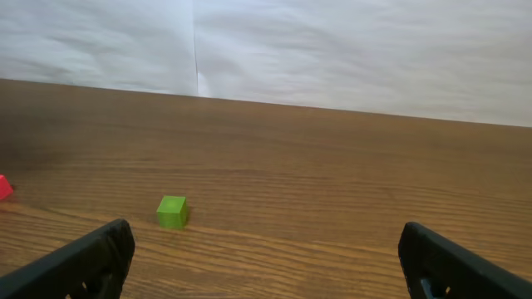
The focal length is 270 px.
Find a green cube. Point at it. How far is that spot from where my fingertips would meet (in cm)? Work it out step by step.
Where the fingertips would meet: pixel (265, 236), depth ≈ 9.9 cm
Green cube: pixel (172, 211), depth ≈ 30.7 cm
Forward = object depth − fingertip depth = 30.7 − 9.9 = 20.8 cm
Right of the fingertips ≈ -10.4 cm
Down from the fingertips ≈ 3.6 cm
Straight-line distance = √(forward² + right² + down²) = √(20.8² + (-10.4)² + 3.6²) = 23.5 cm
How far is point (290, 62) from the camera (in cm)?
59.2
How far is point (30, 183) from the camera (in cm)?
37.1
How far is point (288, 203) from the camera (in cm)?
36.1
